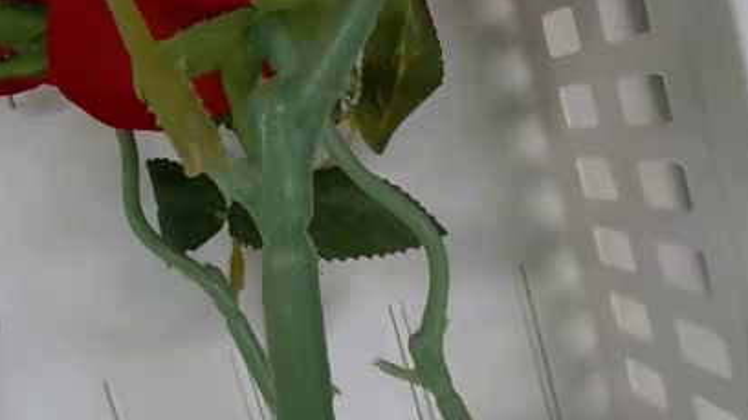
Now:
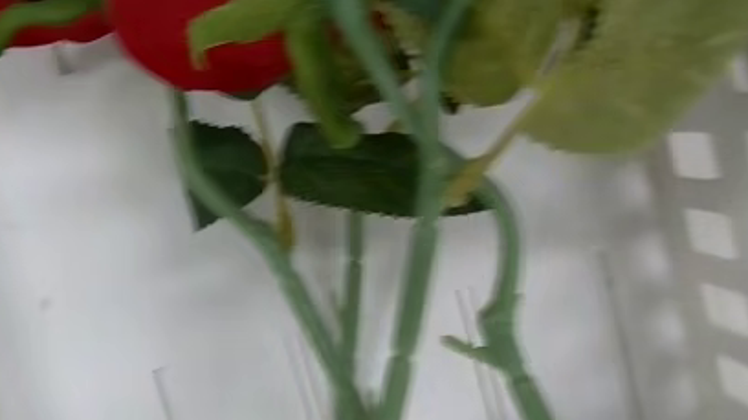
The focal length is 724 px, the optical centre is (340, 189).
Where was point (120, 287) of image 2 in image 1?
[70, 309]
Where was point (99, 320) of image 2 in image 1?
[51, 341]
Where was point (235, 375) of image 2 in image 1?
[182, 389]
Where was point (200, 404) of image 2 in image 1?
[149, 418]
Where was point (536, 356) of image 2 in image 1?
[462, 363]
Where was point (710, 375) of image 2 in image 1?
[619, 376]
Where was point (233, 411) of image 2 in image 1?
out of view
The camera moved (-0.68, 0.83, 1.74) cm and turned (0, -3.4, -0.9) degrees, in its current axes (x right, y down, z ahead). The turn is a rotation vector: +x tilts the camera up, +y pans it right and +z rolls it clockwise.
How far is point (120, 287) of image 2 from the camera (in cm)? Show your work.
Match in image 1: (70, 309)
Lens distortion: small
With the camera's turn undone = (70, 309) rotated by (0, 3.4, 0.9) degrees = (116, 303)
Shift in y = 303 - 287 = 16 px
Pixels from centre = 303 - 189 = 114 px
Depth = (focal length · move down - pixels from centre · move ahead) / shift = (724 · 0.83 - 114 · 1.74) / 16 = (600.92 - 198.36) / 16 = 402.56 / 16 = 25.2 cm
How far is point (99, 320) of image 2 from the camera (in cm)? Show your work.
Match in image 1: (51, 341)
Lens distortion: small
With the camera's turn undone = (51, 341) rotated by (0, 3.4, 0.9) degrees = (97, 334)
Shift in y = 334 - 320 = 14 px
Pixels from centre = 334 - 189 = 145 px
Depth = (focal length · move down - pixels from centre · move ahead) / shift = (724 · 0.83 - 145 · 1.74) / 14 = (600.92 - 252.3) / 14 = 348.62 / 14 = 24.9 cm
